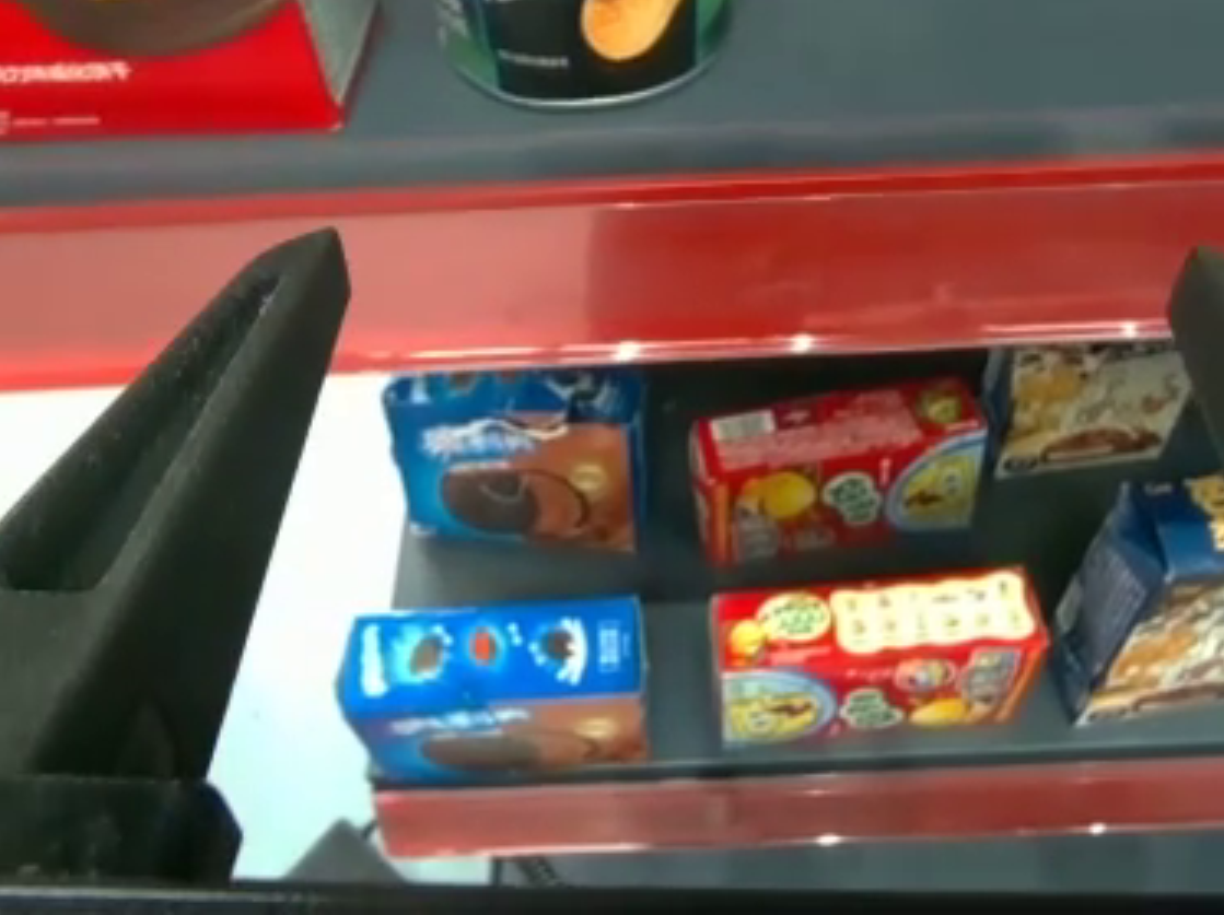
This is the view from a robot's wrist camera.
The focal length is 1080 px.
Prompt: Estimate the physical length of the red wafer box at (881, 654) from the picture. Write numbers in words.
Response: Fifteen centimetres

